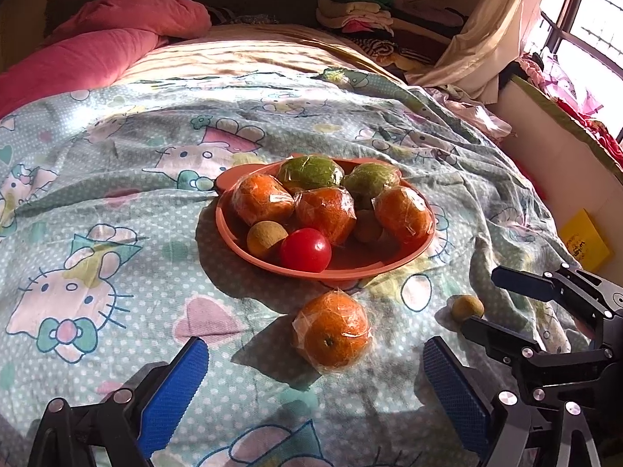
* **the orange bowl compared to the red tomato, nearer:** red tomato
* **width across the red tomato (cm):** 2.9
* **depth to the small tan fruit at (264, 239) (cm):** 15.8
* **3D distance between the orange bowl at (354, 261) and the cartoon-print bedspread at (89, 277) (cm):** 18.1
